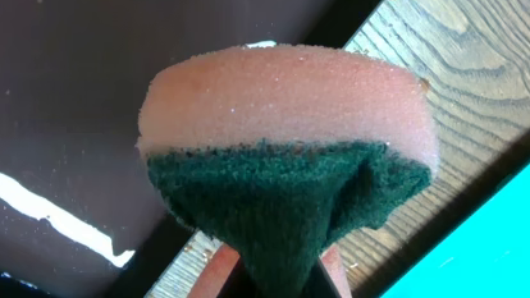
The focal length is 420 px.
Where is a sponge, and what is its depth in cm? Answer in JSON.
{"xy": [289, 143], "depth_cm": 6.7}
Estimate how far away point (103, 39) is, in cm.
20.2
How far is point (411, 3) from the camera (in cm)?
22.7
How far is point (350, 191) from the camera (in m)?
0.07
